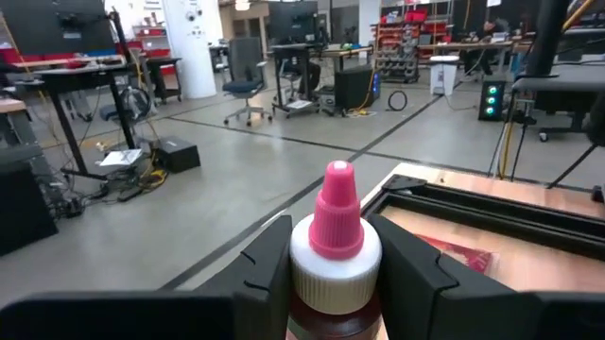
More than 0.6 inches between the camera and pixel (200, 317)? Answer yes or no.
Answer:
Yes.
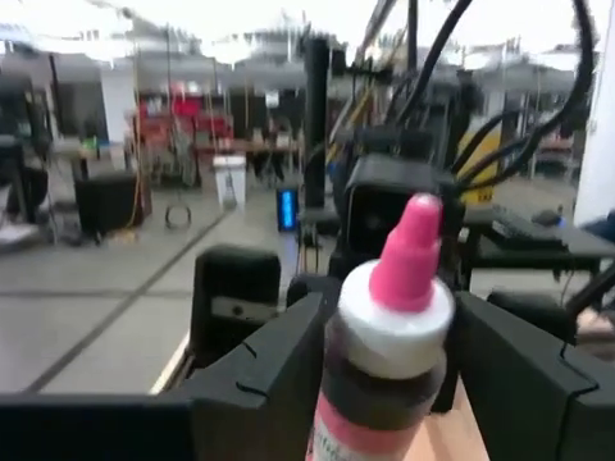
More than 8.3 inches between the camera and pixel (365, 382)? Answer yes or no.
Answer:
No.
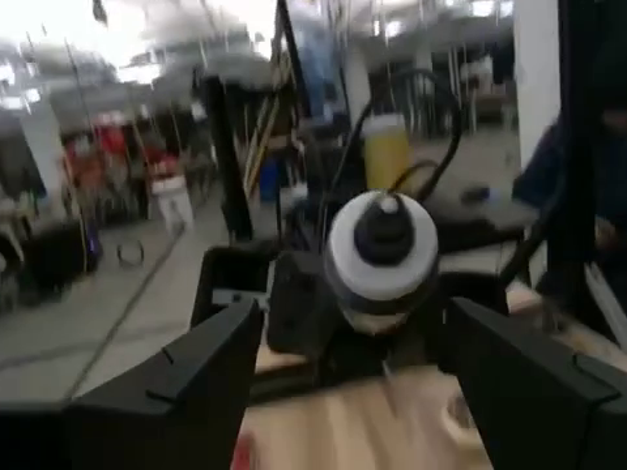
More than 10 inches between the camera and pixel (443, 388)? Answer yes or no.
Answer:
Yes.
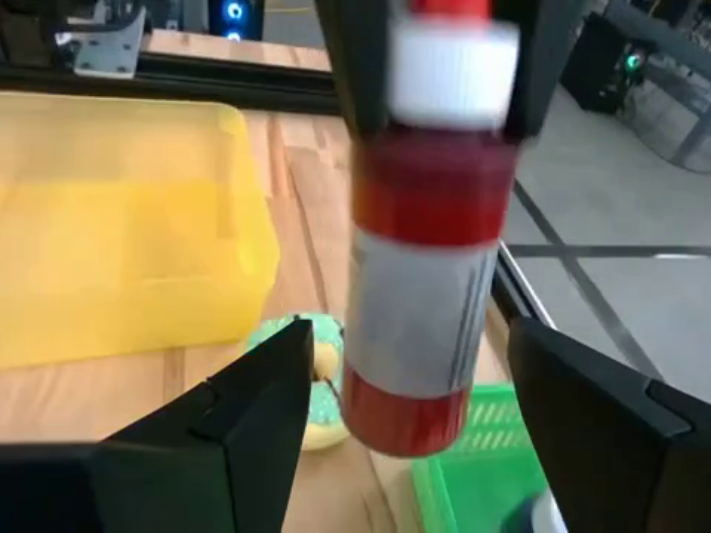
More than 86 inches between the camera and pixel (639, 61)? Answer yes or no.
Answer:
Yes.
